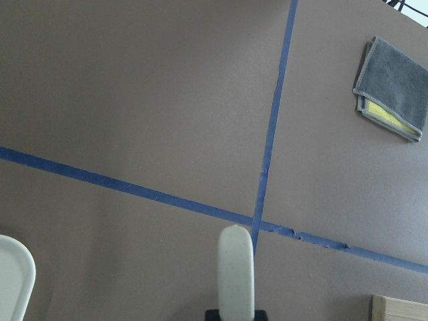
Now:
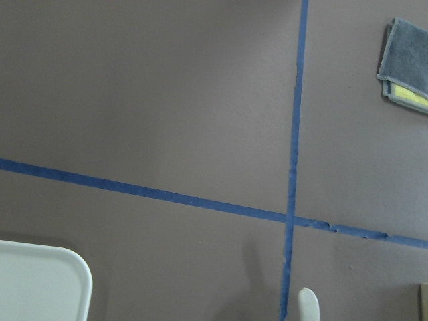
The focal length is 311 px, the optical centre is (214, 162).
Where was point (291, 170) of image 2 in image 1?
[263, 174]
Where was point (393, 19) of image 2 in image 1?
[374, 37]
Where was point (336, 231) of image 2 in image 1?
[299, 238]
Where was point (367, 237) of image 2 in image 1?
[328, 246]
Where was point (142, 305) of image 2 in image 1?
[93, 303]
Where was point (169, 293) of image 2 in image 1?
[124, 292]
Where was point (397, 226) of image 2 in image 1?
[357, 238]
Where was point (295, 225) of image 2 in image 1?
[260, 230]
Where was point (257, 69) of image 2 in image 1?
[239, 68]
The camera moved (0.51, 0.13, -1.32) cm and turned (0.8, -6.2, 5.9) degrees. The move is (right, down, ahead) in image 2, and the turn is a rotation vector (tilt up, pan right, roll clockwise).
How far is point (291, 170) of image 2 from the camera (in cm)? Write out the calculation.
Same point in image 1: (263, 174)
Lens distortion: small
With the camera's turn undone = (263, 174) rotated by (-0.8, 6.2, -5.9) degrees = (299, 172)
Disparity in x = 299 - 291 = 8 px, too small to triangulate
Depth by eye: about 36.4 cm
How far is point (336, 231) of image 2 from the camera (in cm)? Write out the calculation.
Same point in image 1: (299, 238)
Lens distortion: small
With the camera's turn undone = (299, 238) rotated by (-0.8, 6.2, -5.9) degrees = (345, 234)
Disparity in x = 345 - 336 = 9 px, too small to triangulate
Depth by eye: about 36.1 cm
